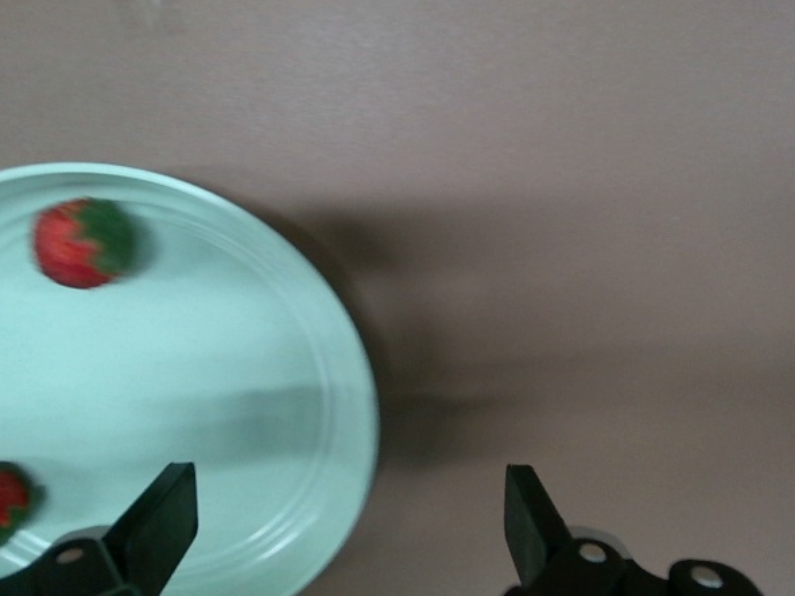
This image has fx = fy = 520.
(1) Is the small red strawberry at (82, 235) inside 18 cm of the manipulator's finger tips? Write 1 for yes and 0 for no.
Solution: 1
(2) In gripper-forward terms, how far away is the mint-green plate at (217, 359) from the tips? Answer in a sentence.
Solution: The mint-green plate at (217, 359) lies ahead of the gripper tips, along the gripper axis, by 4.8 cm.
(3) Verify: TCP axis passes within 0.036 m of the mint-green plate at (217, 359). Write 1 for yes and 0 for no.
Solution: 0
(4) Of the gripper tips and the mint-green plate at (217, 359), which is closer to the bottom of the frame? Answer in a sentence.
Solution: The gripper tips are nearer the bottom of the frame than the mint-green plate at (217, 359).
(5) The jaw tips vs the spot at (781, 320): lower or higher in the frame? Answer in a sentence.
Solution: The jaw tips are lower in the frame.
